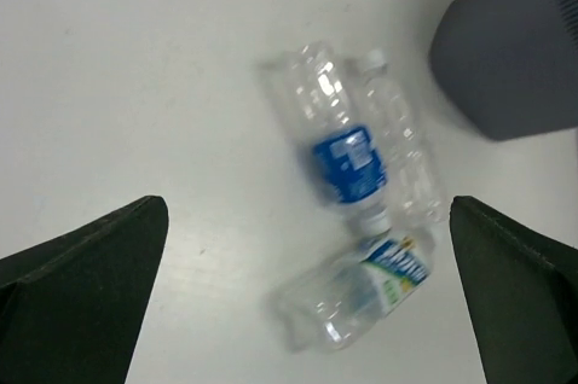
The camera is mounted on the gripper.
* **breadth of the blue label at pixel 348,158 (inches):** 2
